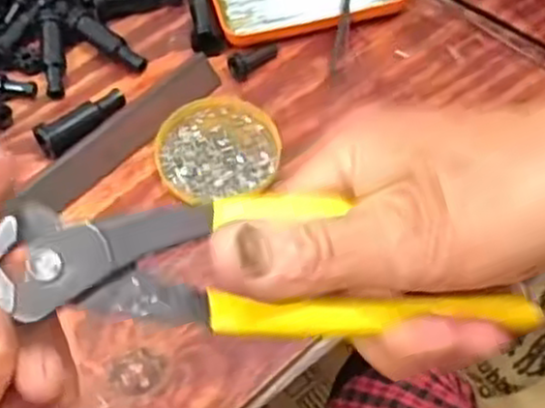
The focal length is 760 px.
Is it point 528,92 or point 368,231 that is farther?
point 528,92

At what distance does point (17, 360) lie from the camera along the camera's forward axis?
215 mm

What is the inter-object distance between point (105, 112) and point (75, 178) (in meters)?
0.05

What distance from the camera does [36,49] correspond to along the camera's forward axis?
0.56 metres

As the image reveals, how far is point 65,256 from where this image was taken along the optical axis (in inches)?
8.20

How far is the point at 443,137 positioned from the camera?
0.697 ft

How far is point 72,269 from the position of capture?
209mm

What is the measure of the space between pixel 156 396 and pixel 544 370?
0.94 meters

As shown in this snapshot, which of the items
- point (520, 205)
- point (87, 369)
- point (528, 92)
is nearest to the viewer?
point (520, 205)

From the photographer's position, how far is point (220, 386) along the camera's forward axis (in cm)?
44.3

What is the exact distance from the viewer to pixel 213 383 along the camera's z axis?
0.44m

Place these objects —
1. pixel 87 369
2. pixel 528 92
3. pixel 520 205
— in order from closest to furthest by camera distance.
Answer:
1. pixel 520 205
2. pixel 87 369
3. pixel 528 92

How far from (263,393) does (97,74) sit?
0.27 meters

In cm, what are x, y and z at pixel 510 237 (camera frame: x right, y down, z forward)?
(6.3, 0.9, 20.1)

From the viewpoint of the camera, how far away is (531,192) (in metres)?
0.20

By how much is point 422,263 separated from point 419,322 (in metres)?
0.03

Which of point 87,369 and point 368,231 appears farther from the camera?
point 87,369

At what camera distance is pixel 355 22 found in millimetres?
582

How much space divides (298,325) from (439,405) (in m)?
0.44

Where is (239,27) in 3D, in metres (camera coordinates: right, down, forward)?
(-0.025, -0.133, 0.585)

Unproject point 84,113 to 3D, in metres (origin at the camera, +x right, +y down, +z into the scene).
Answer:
(-0.130, -0.062, 0.527)

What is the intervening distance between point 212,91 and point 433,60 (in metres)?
0.17
